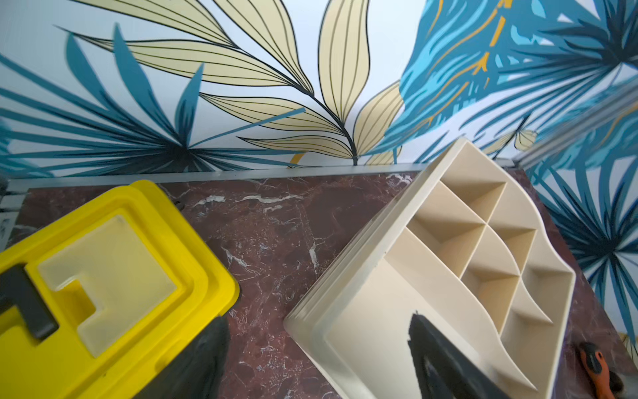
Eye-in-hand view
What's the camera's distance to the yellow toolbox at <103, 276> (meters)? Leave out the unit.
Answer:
0.197
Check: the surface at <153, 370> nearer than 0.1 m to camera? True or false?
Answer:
False.
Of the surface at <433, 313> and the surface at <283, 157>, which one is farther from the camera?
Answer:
surface at <283, 157>
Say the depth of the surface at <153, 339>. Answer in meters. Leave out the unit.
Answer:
0.183
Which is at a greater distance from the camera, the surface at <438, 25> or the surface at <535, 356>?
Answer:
surface at <438, 25>
